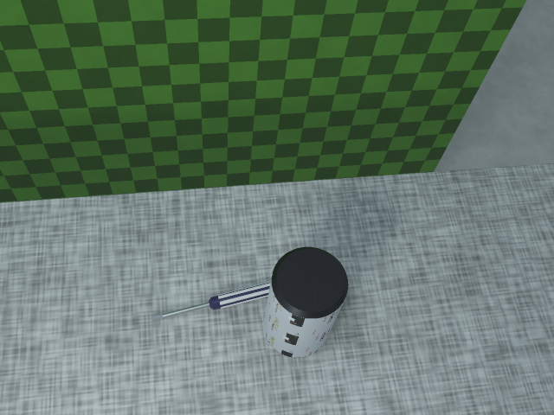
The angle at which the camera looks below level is 60°.
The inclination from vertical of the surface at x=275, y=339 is 0°.
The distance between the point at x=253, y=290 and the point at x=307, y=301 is 0.13 m.
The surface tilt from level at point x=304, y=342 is 90°.
